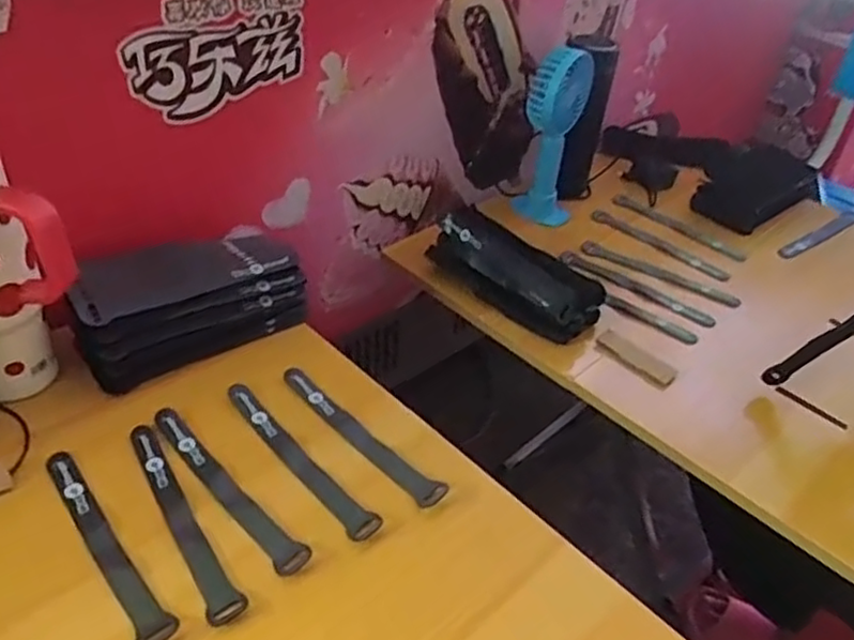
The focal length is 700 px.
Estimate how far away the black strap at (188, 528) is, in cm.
52.2
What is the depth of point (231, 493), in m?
0.539
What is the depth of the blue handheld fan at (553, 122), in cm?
88.0
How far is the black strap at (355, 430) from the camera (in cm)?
59.4
